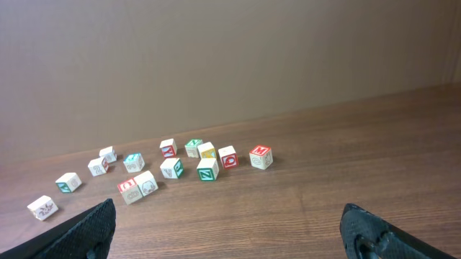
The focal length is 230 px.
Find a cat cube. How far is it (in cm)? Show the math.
Location: (42, 208)
Edge pixels: (36, 199), (48, 215)
Size in the image = sqrt((48 - 36)^2 + (215 - 199)^2) = 20 px
True size: about 3.8 cm
Distance = focal length * true size / size in the image = 230 * 3.8 / 20 = 43.7 cm
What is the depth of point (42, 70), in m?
0.594
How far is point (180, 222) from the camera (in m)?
0.354
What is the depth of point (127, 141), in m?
0.678
